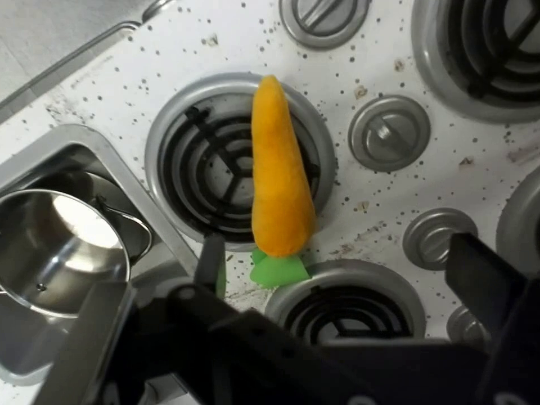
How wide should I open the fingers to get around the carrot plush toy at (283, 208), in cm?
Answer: 3.4 centimeters
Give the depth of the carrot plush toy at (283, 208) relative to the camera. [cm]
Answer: 25.9 centimeters
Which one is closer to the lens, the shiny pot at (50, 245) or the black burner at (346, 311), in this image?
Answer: the black burner
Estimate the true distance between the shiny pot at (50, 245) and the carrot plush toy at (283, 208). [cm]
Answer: 27.9 centimeters
